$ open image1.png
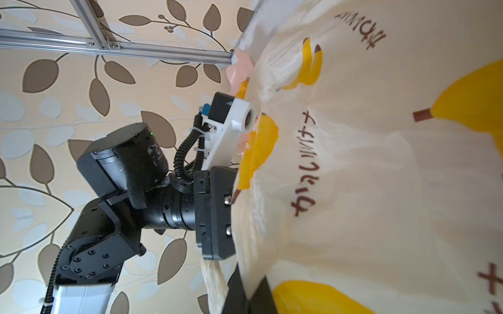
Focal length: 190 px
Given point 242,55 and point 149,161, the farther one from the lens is point 242,55.
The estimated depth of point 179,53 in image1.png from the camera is 74.2cm.
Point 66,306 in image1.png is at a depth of 21.1cm.
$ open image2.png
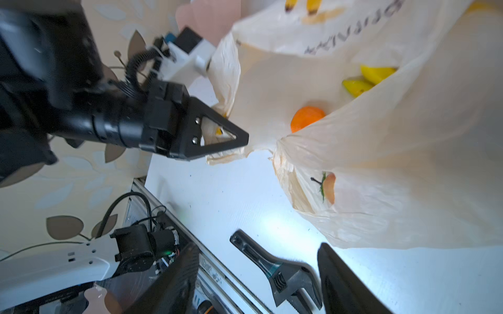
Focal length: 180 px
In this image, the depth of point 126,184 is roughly 69.3cm.
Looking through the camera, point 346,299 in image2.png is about 6.1cm away.
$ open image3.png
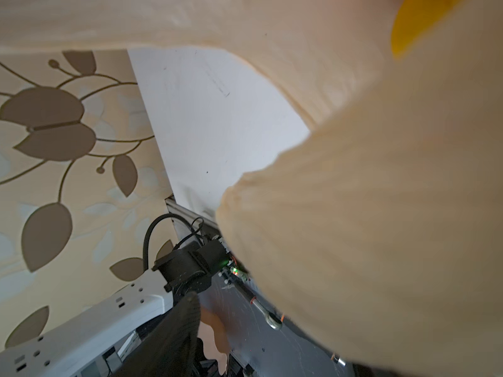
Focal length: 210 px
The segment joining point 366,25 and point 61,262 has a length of 79.1cm.
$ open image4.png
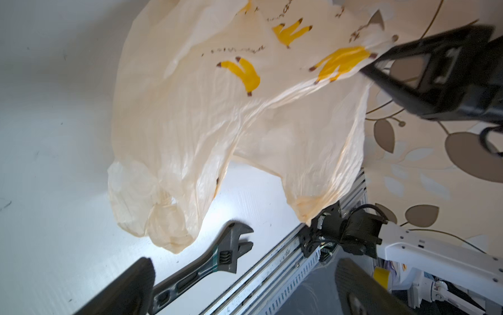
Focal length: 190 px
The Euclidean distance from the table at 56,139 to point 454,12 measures 80.1cm.
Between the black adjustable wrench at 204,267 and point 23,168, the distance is 25.5cm.
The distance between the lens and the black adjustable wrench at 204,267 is 30.4cm.
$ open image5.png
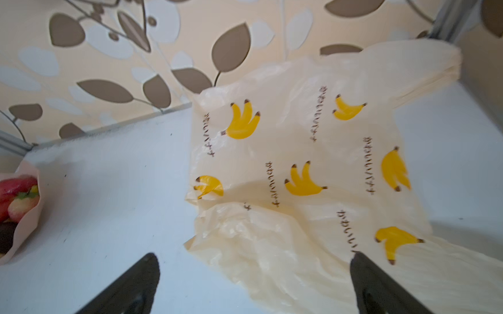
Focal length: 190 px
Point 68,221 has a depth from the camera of 42.9cm.
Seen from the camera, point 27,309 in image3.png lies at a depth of 56.2cm.
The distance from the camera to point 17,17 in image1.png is 50.7cm.
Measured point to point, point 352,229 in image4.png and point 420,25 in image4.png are 52.3cm apart.
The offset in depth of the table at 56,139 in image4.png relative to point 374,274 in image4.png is -46.9cm.
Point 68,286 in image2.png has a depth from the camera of 28.9cm.
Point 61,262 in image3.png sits 59.2cm from the camera.
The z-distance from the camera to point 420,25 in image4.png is 50.8cm.
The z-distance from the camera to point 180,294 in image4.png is 28.1cm.
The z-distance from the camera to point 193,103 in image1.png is 78.6cm.
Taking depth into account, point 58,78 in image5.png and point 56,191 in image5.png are 26.2cm apart.
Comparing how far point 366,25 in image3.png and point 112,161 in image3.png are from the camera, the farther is point 112,161 in image3.png.
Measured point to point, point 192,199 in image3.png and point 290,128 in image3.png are 34.0cm apart.
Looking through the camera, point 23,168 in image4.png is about 19.0cm away.
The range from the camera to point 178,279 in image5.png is 30.7cm.
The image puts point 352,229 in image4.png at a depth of 44.2cm.
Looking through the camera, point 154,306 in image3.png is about 36.3cm away.
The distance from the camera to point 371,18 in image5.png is 41.2cm.
